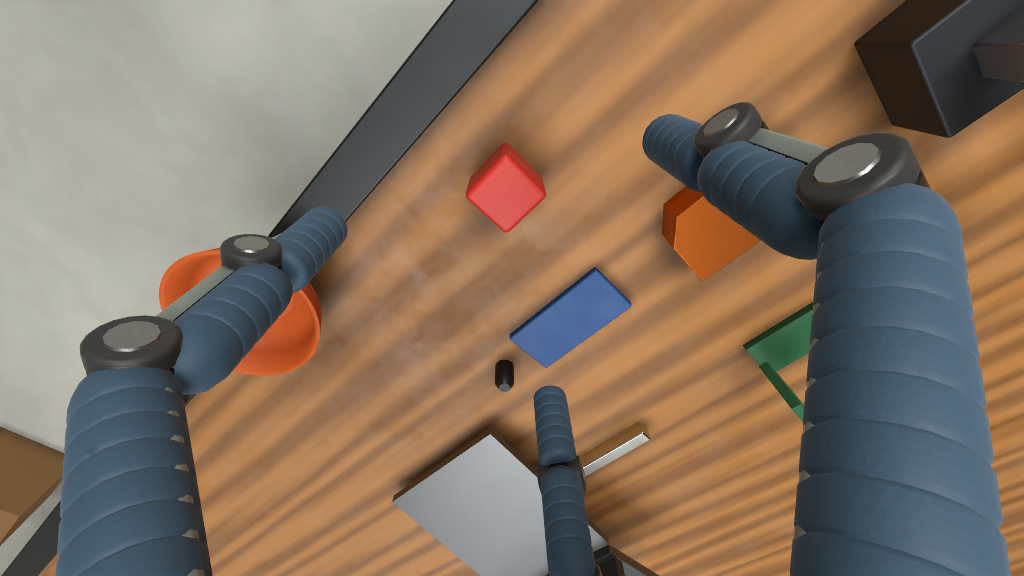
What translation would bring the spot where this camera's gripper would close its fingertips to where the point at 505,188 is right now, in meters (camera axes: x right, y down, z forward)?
(-0.004, -0.057, 0.102)

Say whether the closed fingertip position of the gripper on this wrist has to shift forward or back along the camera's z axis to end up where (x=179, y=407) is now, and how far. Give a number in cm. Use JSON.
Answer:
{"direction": "back", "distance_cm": 9.0}

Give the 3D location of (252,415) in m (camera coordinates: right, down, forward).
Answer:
(-0.266, 0.131, 0.427)

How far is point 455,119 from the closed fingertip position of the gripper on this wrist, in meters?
0.164

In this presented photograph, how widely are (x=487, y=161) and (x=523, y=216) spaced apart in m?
0.047

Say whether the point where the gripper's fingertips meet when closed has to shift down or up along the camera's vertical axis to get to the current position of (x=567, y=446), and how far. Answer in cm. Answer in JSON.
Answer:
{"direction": "down", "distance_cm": 7.2}

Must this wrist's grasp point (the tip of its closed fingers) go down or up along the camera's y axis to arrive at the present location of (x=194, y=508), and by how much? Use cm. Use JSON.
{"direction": "down", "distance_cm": 4.1}

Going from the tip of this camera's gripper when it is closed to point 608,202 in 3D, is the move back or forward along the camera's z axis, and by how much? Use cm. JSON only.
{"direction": "forward", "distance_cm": 14.9}

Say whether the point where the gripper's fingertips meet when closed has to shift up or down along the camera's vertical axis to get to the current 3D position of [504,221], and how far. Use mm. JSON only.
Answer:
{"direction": "up", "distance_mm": 37}

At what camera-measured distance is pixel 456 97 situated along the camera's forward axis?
0.277m

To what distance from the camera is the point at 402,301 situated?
0.359 metres

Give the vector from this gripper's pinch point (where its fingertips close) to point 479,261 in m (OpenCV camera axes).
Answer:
(-0.027, -0.014, 0.173)

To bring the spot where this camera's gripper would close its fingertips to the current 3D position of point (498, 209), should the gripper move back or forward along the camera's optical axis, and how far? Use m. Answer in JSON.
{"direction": "forward", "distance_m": 0.109}

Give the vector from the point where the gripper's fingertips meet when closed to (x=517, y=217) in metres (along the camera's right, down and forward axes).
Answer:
(0.003, -0.040, 0.112)

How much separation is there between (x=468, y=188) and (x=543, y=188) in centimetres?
4.9

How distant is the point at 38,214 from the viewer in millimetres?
1197

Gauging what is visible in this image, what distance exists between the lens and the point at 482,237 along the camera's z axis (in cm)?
32.9

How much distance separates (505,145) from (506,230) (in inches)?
2.24

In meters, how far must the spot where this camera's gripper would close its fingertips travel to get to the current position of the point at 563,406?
0.069

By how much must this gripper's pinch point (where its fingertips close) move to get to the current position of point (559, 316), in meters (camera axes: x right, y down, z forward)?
(0.041, 0.032, 0.193)
